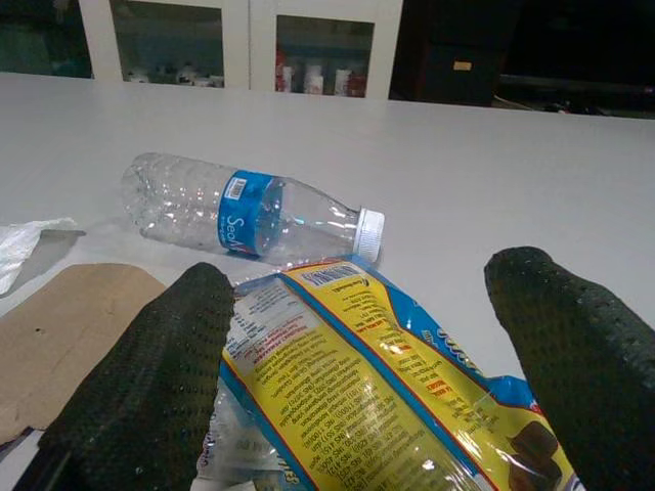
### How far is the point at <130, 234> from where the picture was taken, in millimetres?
About 270 millimetres from the camera.

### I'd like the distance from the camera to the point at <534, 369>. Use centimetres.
It's roughly 8.4 centimetres from the lens.

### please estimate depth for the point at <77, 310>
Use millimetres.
It's 203 millimetres away.

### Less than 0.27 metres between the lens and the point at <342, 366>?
Yes

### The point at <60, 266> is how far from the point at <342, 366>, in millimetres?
I get 193 millimetres.

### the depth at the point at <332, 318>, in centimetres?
I'd estimate 15.6 centimetres.

